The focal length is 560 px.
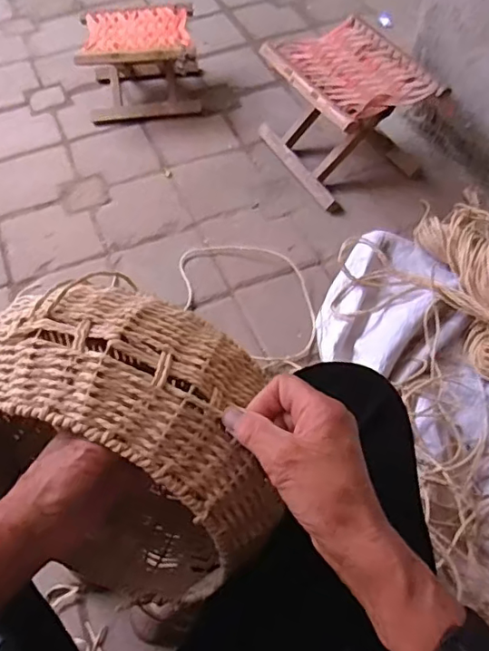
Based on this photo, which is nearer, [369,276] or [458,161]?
[369,276]

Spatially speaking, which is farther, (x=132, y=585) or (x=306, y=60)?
(x=306, y=60)

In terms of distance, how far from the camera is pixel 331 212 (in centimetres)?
126.7

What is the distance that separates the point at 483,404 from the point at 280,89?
3.259ft

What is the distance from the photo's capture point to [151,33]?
4.516ft

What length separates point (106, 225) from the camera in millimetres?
1237

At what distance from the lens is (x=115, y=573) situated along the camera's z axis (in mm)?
617

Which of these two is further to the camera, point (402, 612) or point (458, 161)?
point (458, 161)

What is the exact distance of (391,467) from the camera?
1.550 feet

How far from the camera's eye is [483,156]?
1.291 meters

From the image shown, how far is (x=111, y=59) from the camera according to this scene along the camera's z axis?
1.321 m

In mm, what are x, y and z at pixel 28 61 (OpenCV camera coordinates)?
(-655, -801, 1668)

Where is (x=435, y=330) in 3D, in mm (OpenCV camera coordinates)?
(352, 9, 1039)

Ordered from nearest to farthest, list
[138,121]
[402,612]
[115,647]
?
[402,612]
[115,647]
[138,121]

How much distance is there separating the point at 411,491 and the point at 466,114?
1.098m

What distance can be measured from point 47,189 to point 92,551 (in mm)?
964

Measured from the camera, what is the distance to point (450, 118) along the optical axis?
4.415ft

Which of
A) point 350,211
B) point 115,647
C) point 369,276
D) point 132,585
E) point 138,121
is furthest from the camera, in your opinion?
point 138,121

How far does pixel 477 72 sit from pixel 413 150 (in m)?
0.268

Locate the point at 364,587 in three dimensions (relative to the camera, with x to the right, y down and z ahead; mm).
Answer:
(66, 145, 312)

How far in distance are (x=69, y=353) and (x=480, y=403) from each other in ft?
2.748

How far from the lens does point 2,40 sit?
1731 mm

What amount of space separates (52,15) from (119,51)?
691 mm
